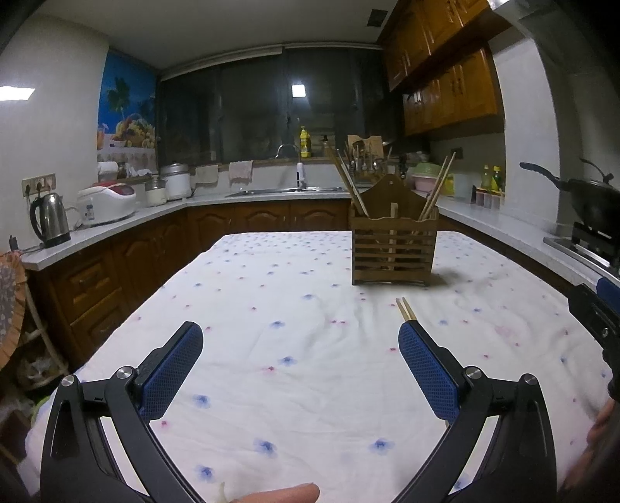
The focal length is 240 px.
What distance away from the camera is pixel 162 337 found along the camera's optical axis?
0.854ft

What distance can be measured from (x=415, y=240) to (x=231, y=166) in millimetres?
1853

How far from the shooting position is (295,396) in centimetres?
18.9

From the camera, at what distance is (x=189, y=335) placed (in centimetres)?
9.1

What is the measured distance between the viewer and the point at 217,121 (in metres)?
1.94

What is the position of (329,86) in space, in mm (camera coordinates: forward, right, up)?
(1785, 283, 1529)

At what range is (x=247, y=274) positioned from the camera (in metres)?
0.45

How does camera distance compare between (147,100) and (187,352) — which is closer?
(187,352)

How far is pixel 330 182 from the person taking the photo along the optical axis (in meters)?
1.87

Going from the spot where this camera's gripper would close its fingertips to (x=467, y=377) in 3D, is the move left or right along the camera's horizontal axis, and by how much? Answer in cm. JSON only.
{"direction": "right", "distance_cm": 5.8}

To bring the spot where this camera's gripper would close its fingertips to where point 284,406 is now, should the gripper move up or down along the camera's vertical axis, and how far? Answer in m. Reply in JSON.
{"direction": "down", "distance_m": 0.097}

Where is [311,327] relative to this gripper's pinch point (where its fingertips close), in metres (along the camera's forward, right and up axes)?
(0.159, 0.017, -0.058)

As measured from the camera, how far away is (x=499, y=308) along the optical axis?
26.9cm

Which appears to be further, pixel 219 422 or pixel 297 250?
pixel 297 250

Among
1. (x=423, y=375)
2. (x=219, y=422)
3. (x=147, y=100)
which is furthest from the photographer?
(x=147, y=100)

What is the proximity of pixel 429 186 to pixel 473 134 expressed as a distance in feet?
1.80

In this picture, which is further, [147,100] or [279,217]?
[147,100]

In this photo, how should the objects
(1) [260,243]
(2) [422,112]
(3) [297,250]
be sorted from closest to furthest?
(3) [297,250]
(1) [260,243]
(2) [422,112]

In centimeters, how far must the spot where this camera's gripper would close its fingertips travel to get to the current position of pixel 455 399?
9.3

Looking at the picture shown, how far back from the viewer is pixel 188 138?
2.00 meters

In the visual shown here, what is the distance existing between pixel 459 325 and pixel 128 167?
2146 millimetres

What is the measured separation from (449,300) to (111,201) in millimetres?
1325

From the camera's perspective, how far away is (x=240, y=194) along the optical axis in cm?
166.8

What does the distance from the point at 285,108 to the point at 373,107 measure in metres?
0.80

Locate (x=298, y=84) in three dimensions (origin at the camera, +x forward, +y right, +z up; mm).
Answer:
(1797, 0, 1564)

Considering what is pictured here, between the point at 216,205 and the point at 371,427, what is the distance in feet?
4.95

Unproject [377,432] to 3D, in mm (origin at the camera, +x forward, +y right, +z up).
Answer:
(143, 62, -141)
